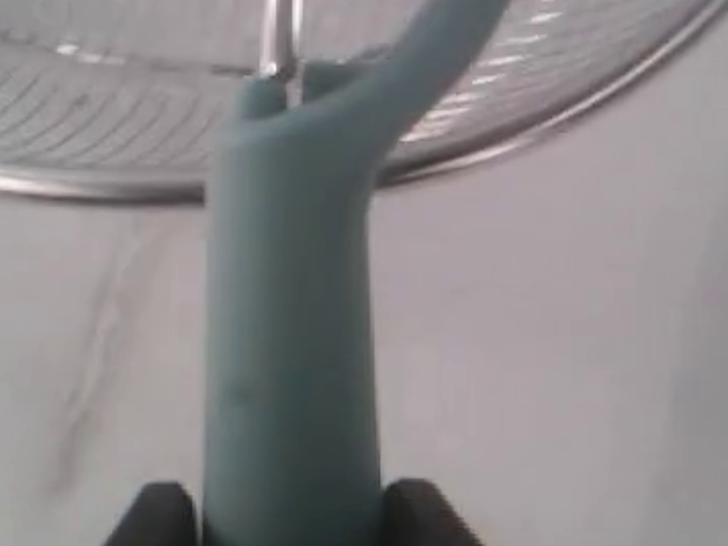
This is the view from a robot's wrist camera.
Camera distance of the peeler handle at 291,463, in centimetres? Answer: 10 cm
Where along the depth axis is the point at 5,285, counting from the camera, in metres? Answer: 0.23 m
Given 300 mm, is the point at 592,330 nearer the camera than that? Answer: Yes
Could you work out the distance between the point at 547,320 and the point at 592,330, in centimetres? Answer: 1 cm
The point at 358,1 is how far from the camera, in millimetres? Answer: 232 mm
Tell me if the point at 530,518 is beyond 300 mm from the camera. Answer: No
